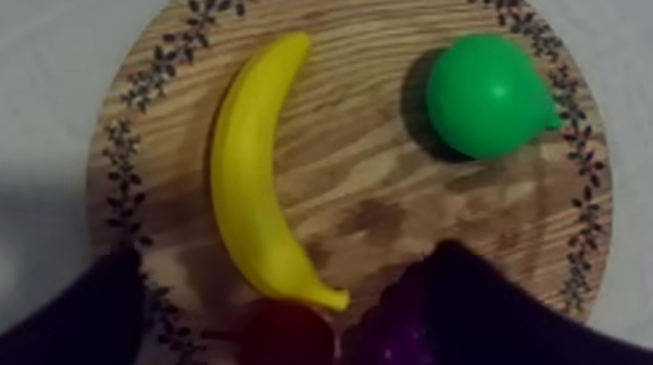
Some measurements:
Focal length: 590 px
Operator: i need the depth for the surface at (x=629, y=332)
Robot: ~0.365 metres
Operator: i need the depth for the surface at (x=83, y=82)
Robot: ~0.331 metres
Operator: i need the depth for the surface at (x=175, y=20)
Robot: ~0.333 metres
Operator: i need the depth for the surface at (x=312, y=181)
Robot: ~0.347 metres
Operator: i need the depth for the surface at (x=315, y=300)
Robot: ~0.326 metres
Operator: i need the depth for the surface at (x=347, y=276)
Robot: ~0.345 metres
